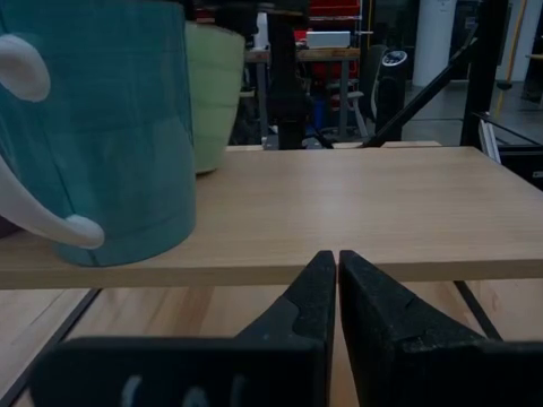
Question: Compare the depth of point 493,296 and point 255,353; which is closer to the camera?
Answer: point 255,353

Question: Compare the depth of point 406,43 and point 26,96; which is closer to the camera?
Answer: point 26,96

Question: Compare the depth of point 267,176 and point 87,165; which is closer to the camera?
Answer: point 87,165

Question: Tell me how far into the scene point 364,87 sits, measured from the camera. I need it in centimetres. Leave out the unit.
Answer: 240.3

